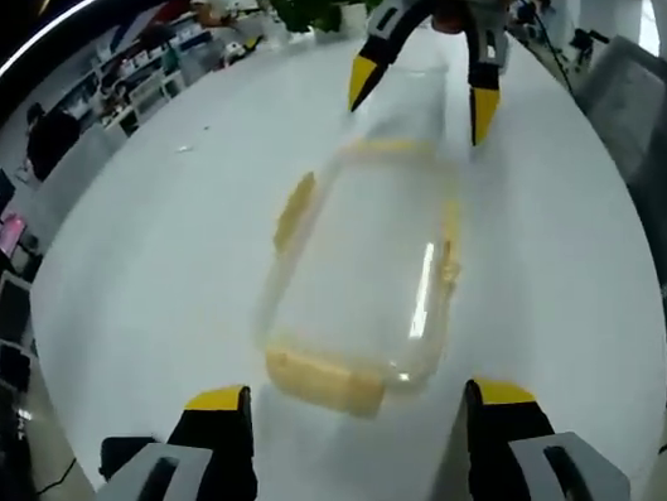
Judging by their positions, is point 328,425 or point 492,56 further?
point 492,56

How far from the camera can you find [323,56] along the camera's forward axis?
50.9 centimetres

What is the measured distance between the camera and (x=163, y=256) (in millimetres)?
223

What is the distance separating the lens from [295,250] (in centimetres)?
18.5

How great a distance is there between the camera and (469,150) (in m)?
0.208

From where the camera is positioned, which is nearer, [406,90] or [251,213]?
[251,213]

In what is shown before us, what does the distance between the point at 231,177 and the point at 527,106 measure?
1.230 ft

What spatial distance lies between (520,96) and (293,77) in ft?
1.308

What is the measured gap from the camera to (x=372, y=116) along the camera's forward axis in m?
0.272

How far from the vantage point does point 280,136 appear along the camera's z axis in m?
0.289

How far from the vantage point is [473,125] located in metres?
0.176

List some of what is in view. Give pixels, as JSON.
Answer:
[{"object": "clear plastic food container", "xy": [359, 274]}]

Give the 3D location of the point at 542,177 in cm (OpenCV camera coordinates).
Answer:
(17.9, -6.7, 17.4)

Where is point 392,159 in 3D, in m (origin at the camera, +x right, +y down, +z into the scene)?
(0.050, -0.079, 0.218)

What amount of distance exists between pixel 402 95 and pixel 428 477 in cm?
37.4

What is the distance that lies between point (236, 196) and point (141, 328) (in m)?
0.151

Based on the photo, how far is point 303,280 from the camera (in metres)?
0.170
